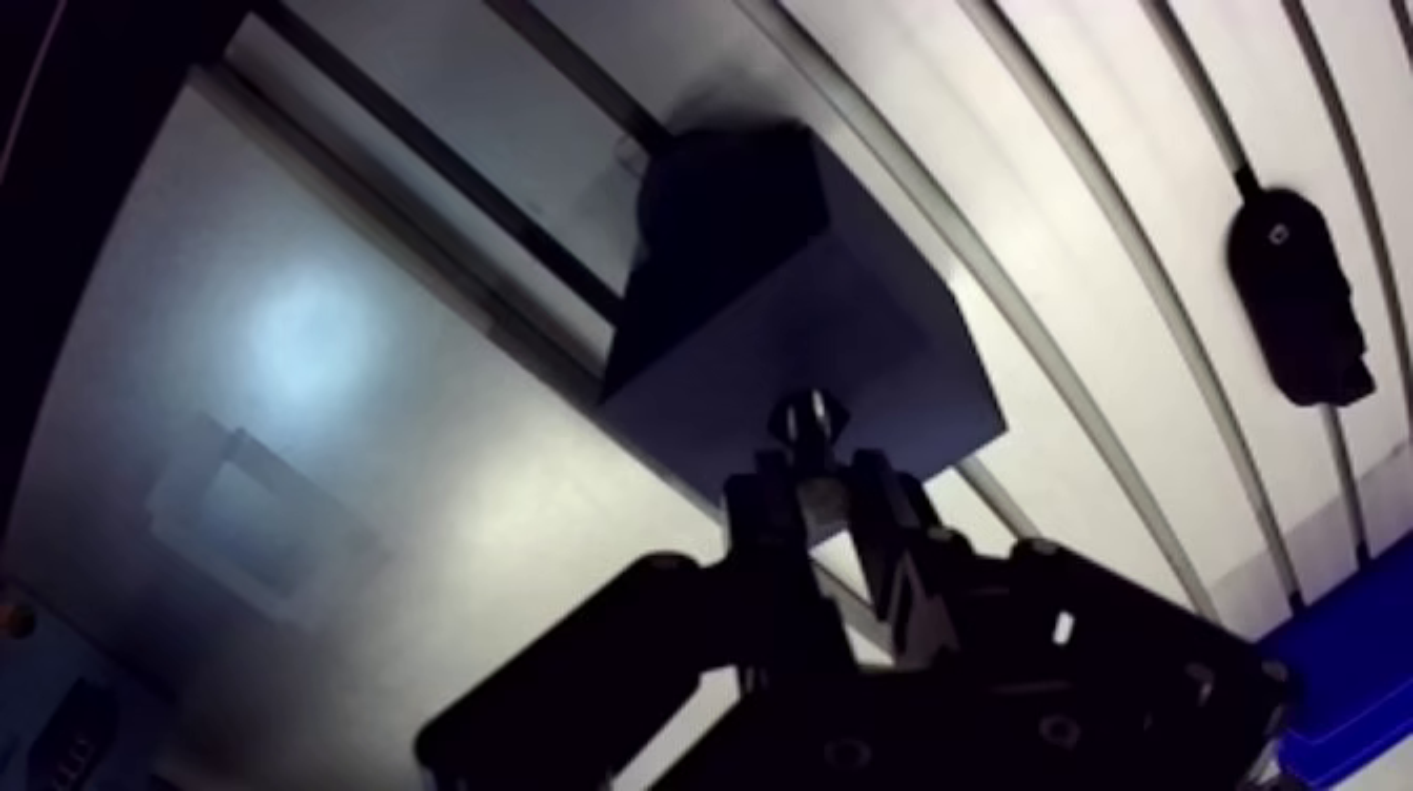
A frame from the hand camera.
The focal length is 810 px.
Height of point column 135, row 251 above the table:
0.000 meters.
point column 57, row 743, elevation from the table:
0.067 meters.
